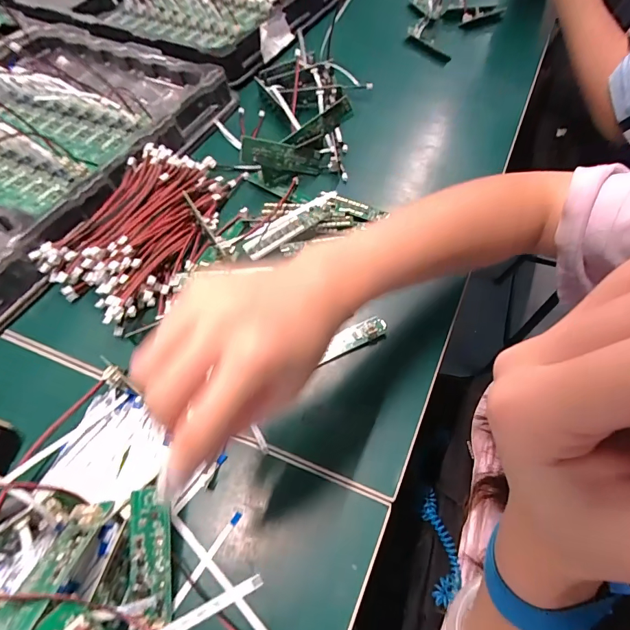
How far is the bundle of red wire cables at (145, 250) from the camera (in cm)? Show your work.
Edges: (68, 300), (215, 163)
True span ≈ 17.9 cm
Span in pixels = sqrt((215 - 68)^2 + (300 - 163)^2) = 201 px
Focal length ≈ 390 px
Distance = focal length * true span / span in pixels = 390 * 17.9 / 201 = 34.7 cm
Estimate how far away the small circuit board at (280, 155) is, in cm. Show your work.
Edges: (240, 150), (320, 164)
True span ≈ 8.1 cm
Span in pixels = sqrt((320 - 240)^2 + (164 - 150)^2) = 81 px
Distance = focal length * true span / span in pixels = 390 * 8.1 / 81 = 39.0 cm
